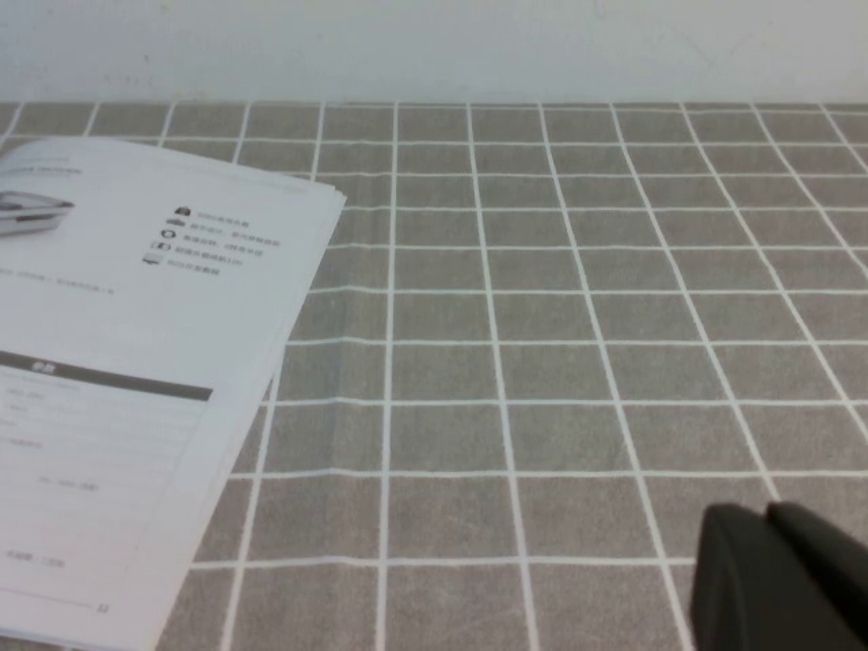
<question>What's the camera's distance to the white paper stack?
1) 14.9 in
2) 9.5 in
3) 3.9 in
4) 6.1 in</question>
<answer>1</answer>
